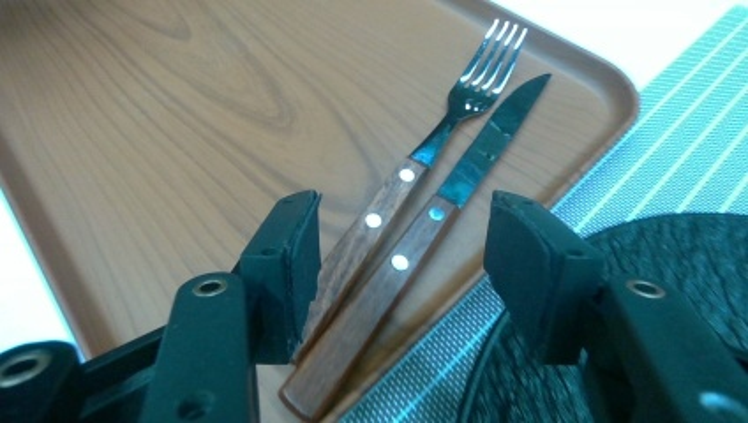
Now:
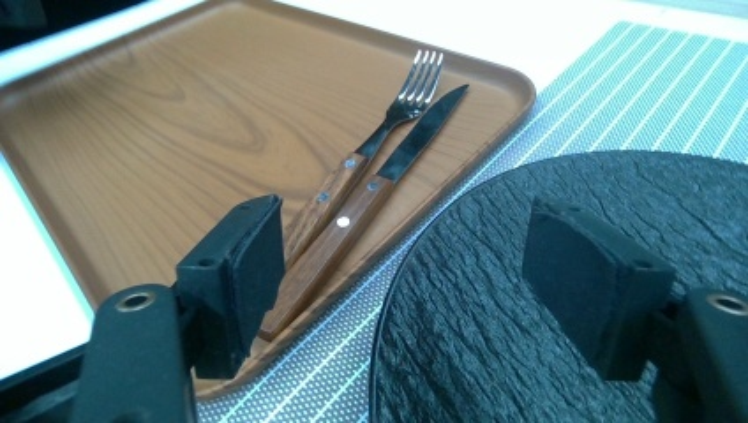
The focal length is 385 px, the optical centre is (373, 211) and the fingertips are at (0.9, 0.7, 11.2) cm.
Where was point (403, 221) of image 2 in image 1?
[471, 265]
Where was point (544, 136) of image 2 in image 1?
[640, 160]
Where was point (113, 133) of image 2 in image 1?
[99, 76]
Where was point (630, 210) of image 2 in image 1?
out of view
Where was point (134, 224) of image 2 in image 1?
[129, 217]
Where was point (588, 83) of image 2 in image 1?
[692, 93]
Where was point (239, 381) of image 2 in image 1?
out of view
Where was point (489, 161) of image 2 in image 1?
[572, 187]
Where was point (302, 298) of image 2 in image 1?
[349, 369]
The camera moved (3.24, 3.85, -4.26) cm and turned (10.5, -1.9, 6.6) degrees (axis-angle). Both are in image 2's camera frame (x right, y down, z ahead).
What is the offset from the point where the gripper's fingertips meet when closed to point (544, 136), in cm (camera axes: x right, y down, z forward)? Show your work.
Match in image 1: (640, 160)
Lens distortion: small
Without the rotation = (640, 160) rotated by (-10.5, 1.9, -6.6) degrees = (651, 199)
Parallax in x = 651 - 544 = 107 px
Pixels from centre = 651 - 373 = 278 px
Depth = (focal length × move right - pixels from centre × move ahead) / parallax = (385 × 3.24 - 278 × (-4.26)) / 107 = (1247.4 - (-1184.28)) / 107 = 2431.68 / 107 = 22.7 cm
Right of the camera = (x - centre x) × depth / focal length = (544 - 373) × 22.7 / 385 = 10.1 cm
Down from the camera = (y - centre y) × depth / focal length = (136 - 211) × 22.7 / 385 = -4.4 cm
From the fingertips = (right, down, depth) - fingertips = (10.1, -4.4, 22.7) - (0.9, 0.7, 11.2) = (9.2, -5.1, 11.5) cm
Would closing now pinch that exact spot? no
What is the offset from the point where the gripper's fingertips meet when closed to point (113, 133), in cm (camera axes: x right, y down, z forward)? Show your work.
Match in image 1: (99, 76)
Lens distortion: small
Without the rotation = (99, 76) rotated by (-10.5, 1.9, -6.6) degrees = (119, 182)
Parallax in y = 182 - 133 = 49 px
Pixels from centre = 182 - 211 = -29 px
Depth = (focal length × move down - pixels from centre × move ahead) / parallax = (385 × 3.85 - (-29) × (-4.26)) / 49 = (1482.25 - 123.54) / 49 = 1358.71 / 49 = 27.7 cm
Right of the camera = (x - centre x) × depth / focal length = (113 - 373) × 27.7 / 385 = -18.7 cm
Down from the camera = (y - centre y) × depth / focal length = (133 - 211) × 27.7 / 385 = -5.6 cm
From the fingertips = (right, down, depth) - fingertips = (-18.7, -5.6, 27.7) - (0.9, 0.7, 11.2) = (-19.6, -6.3, 16.5) cm
Would closing now pinch that exact spot? no
